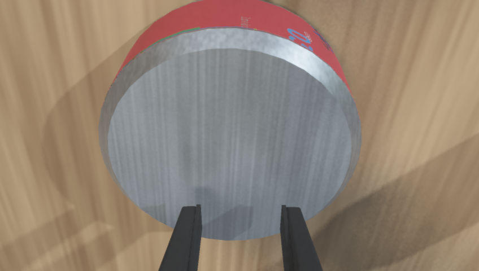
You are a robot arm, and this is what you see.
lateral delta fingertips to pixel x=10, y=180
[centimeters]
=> Close to 10.3 cm left.
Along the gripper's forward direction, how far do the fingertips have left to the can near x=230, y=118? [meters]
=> The can near x=230, y=118 is 0.010 m ahead.
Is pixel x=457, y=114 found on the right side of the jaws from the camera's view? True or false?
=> True.
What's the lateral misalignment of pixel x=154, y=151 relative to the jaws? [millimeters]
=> My estimate is 27 mm left.
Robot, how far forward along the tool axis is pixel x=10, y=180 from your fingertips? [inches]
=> 1.9 in ahead.
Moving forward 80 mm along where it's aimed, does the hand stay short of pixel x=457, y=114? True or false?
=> False.
